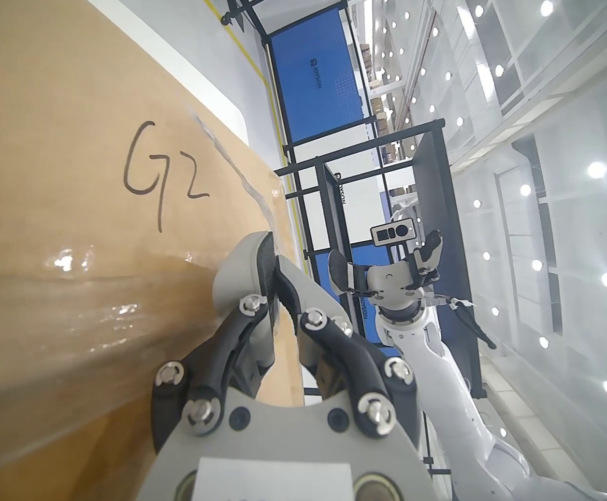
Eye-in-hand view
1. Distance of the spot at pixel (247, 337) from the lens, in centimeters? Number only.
8.4
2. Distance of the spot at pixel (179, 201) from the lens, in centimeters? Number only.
10.0
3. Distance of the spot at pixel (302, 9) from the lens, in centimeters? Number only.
273.4
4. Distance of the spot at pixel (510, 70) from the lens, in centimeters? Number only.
332.4
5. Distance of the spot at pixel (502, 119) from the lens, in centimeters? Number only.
359.0
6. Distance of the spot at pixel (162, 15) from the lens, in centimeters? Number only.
125.6
